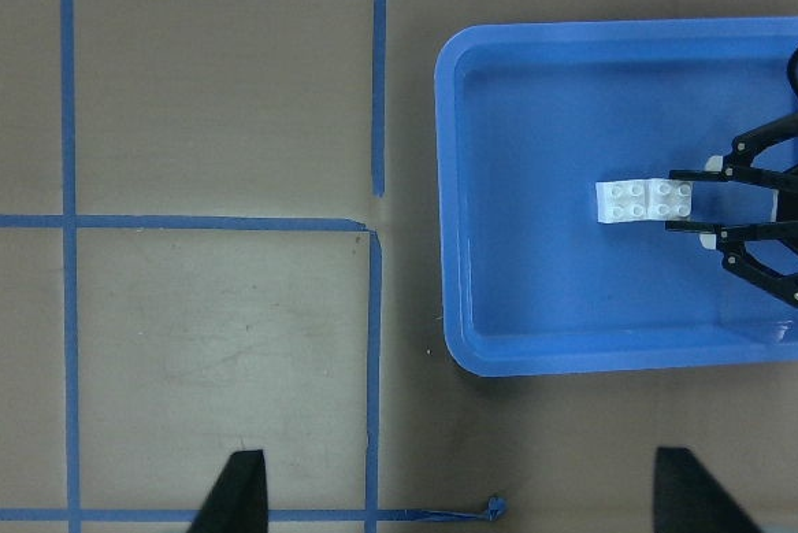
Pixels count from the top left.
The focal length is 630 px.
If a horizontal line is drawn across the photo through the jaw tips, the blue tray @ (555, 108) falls above it.
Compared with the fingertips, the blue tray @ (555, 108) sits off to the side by 97 mm to the right.
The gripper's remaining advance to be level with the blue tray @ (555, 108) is 363 mm.
